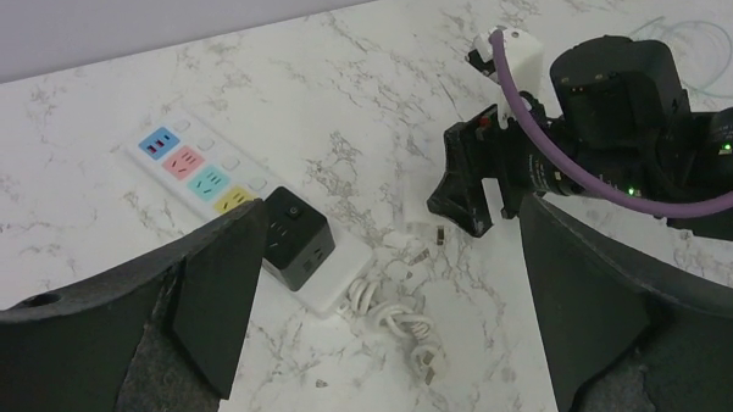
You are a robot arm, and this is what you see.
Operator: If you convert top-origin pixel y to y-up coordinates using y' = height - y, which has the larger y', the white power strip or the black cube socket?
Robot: The white power strip
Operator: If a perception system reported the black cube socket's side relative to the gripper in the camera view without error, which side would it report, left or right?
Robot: Left
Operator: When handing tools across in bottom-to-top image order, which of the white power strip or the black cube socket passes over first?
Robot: The black cube socket
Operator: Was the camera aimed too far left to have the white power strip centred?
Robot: No
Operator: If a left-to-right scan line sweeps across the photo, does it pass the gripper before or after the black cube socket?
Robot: After
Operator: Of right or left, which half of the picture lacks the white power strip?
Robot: Right
